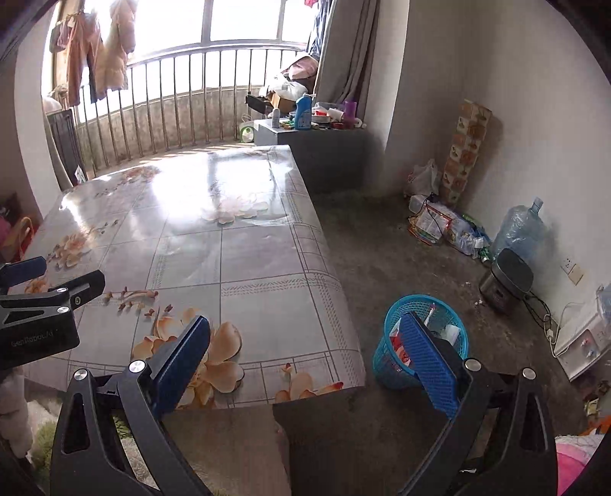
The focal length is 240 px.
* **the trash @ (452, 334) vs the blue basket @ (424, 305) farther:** the blue basket
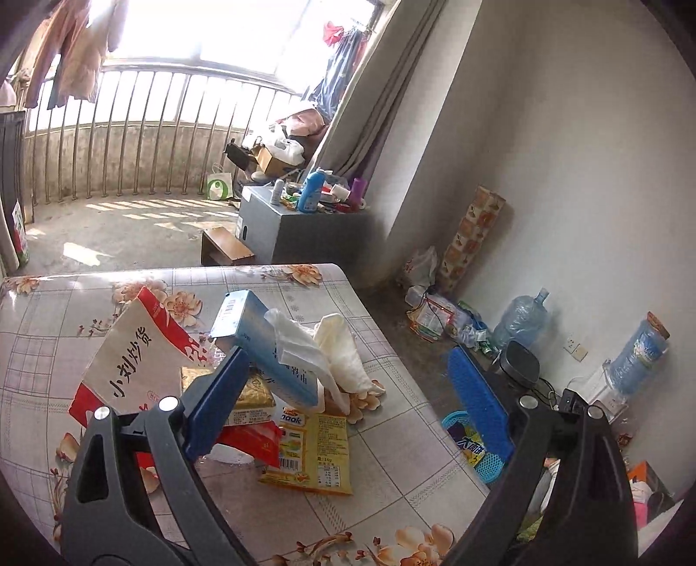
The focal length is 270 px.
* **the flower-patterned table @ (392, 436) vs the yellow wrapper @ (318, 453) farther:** the flower-patterned table
